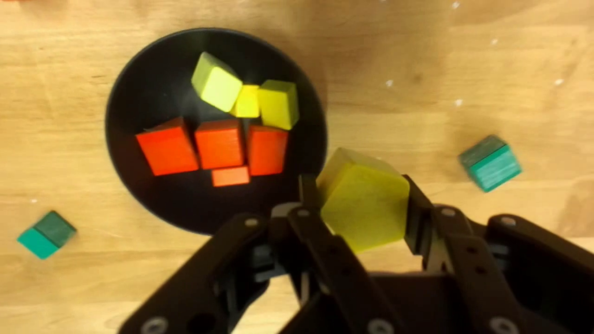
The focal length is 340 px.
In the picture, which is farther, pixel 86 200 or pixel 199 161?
pixel 86 200

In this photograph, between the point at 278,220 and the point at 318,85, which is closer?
the point at 278,220

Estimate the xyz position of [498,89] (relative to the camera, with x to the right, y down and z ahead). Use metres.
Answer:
(0.191, -0.076, 0.326)

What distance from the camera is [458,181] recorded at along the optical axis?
0.366 m

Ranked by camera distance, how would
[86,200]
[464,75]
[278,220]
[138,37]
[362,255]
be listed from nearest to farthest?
[278,220] < [138,37] < [464,75] < [86,200] < [362,255]

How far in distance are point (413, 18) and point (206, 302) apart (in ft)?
0.964

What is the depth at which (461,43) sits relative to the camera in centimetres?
30.6

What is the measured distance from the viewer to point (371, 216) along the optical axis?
5.77 inches

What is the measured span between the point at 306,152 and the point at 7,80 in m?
0.271

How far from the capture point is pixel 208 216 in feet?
1.025

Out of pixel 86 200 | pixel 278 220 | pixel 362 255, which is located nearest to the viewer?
pixel 278 220

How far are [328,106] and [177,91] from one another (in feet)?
0.458

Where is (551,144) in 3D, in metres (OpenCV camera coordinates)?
(0.262, -0.025, 0.354)

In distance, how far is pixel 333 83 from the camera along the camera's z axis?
31.5 cm

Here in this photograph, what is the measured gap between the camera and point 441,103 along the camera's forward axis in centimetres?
32.9

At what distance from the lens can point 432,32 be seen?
0.301 m

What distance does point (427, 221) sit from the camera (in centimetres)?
13.4

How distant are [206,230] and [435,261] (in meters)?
0.224

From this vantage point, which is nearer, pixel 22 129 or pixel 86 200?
pixel 22 129

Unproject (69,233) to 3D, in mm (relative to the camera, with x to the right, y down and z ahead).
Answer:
(-240, 67, 357)

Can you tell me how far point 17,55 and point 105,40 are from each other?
0.253 ft

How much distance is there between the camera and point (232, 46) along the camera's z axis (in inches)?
10.41

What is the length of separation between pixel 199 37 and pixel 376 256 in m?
0.303
